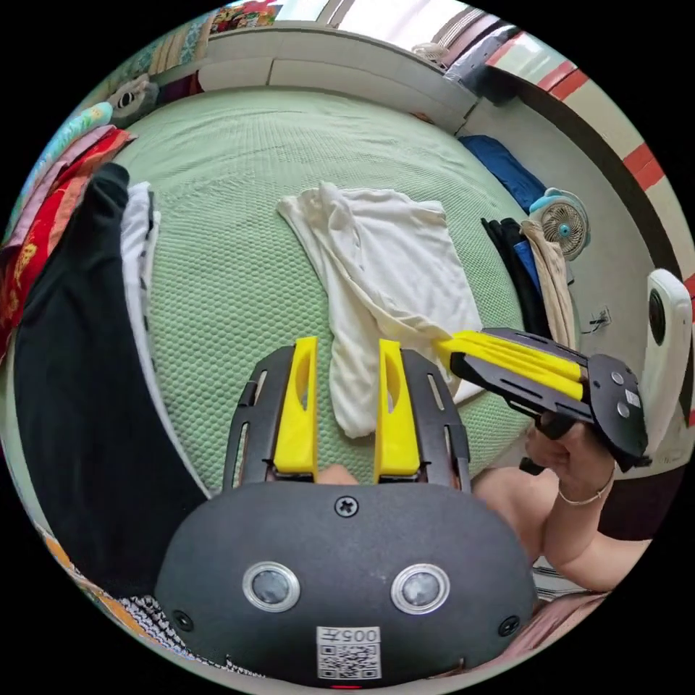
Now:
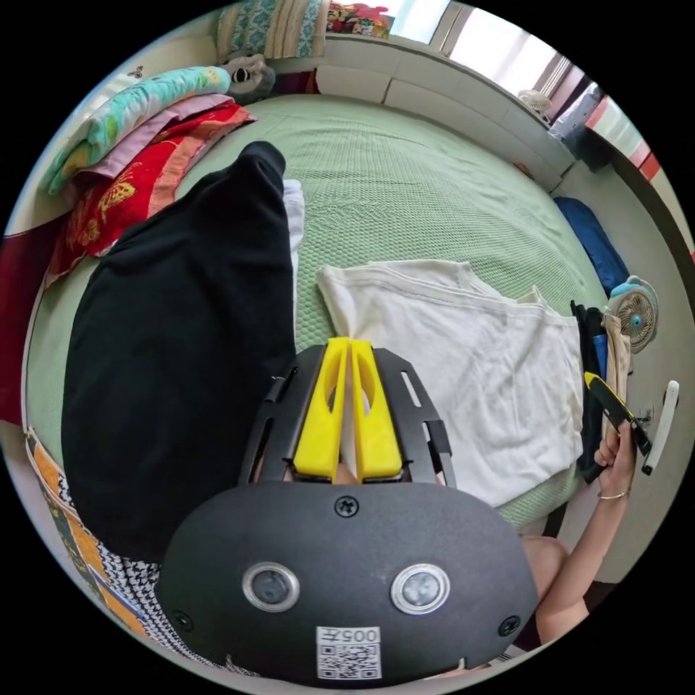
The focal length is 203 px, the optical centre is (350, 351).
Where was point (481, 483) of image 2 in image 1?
hidden
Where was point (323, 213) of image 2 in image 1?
[182, 201]
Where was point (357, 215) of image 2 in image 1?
[214, 191]
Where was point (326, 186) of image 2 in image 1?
[188, 176]
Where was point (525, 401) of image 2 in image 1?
[444, 323]
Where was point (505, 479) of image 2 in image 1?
hidden
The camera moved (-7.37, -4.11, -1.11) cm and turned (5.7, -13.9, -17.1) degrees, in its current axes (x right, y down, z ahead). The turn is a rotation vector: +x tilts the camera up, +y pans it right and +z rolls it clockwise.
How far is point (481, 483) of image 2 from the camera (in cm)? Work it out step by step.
In image 1: hidden, so can't triangulate
Depth by eye ~ 19.4 cm
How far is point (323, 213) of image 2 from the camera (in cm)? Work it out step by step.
In image 1: (182, 201)
Lens distortion: too large to triangulate
Depth by eye ~ 24.1 cm
